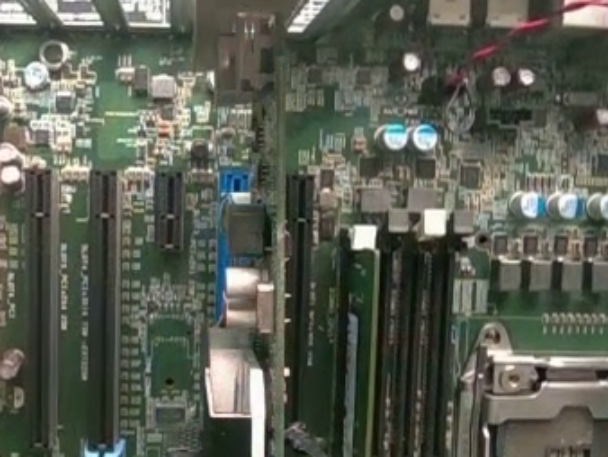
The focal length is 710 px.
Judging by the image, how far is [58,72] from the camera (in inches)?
8.58

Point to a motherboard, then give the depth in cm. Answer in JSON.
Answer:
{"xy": [153, 344], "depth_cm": 22.9}

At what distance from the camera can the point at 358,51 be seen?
0.233m

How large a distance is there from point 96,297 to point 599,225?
16.8 cm

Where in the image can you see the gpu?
(238, 445)

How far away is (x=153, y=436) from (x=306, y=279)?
7.3 cm

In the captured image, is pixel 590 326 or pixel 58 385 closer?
pixel 58 385

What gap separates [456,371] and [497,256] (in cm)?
4.1

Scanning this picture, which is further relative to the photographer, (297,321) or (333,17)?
(297,321)

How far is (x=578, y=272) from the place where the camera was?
24.3 cm

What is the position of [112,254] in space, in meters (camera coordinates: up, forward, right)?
(-0.008, 0.218, -0.060)

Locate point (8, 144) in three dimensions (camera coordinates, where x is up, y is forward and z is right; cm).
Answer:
(2.6, 20.6, -9.0)

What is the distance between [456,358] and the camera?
24.5 cm

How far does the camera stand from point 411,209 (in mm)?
236

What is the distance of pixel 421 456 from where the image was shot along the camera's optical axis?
24.3 cm

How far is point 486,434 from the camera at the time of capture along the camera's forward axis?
24.5 cm

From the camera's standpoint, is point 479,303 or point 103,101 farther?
point 479,303

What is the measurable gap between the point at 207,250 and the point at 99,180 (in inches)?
1.65

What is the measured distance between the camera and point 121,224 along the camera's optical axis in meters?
0.223
